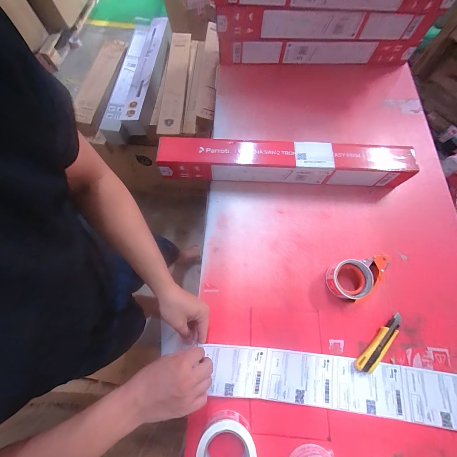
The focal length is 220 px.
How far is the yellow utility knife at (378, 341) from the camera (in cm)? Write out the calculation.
Opposite edges: (400, 315), (357, 371)
Real size parallel to the image plane ≈ 16.0 cm
Size in the image = √((400 - 357)² + (371 - 315)²) = 71 px
Distance from the camera = focal length · real size / size in the image = 220 · 16.0 / 71 = 49.6 cm
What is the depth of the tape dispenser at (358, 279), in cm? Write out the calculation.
Opposite edges: (325, 275), (387, 267)
Real size parallel to the image plane ≈ 14.9 cm
Size in the image = √((387 - 325)² + (275 - 267)²) = 63 px
Distance from the camera = focal length · real size / size in the image = 220 · 14.9 / 63 = 52.0 cm
